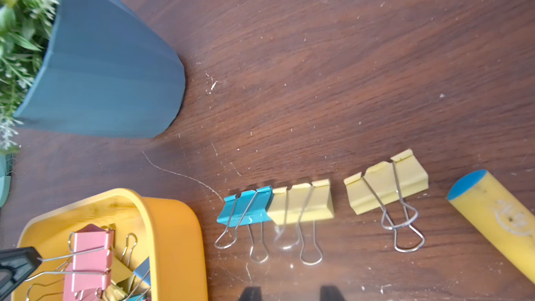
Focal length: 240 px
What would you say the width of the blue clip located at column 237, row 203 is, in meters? 0.028 m
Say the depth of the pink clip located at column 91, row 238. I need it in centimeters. 25.2 cm
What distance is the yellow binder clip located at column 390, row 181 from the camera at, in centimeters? 16.2 cm
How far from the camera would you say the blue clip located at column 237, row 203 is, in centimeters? 21.7 cm
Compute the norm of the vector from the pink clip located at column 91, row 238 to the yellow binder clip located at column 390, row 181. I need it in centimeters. 29.7 cm
